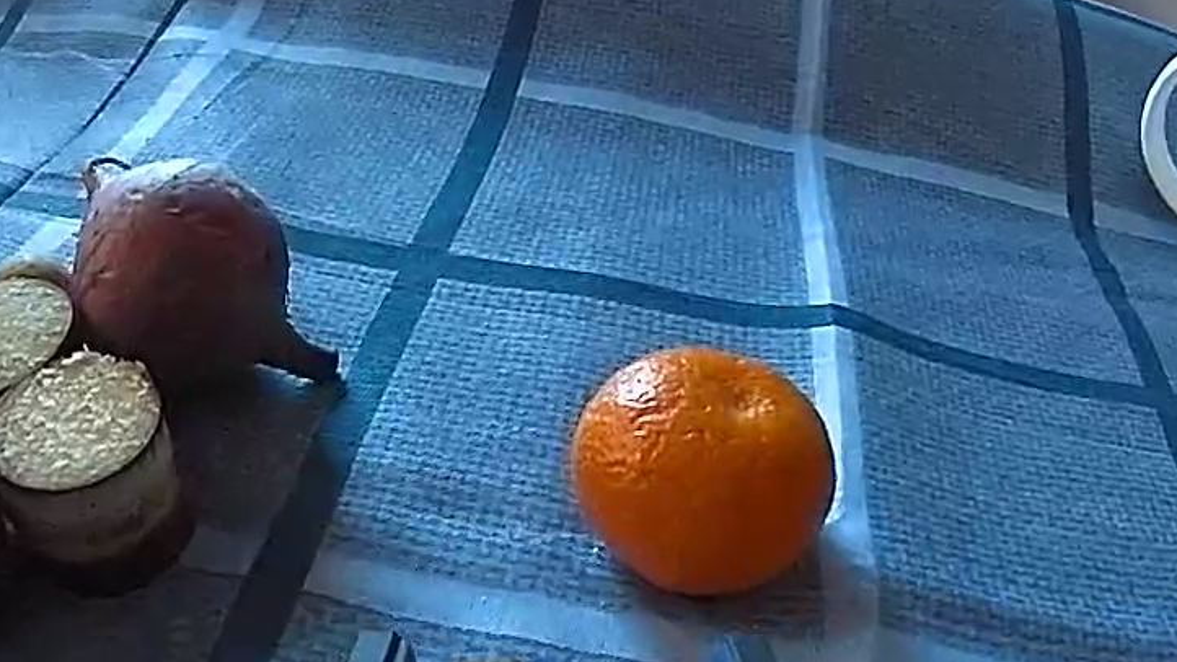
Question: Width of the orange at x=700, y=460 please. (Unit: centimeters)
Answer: Best guess: 4.7 centimetres.

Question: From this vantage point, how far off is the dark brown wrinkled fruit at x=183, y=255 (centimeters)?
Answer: 17.8 centimetres, roughly.

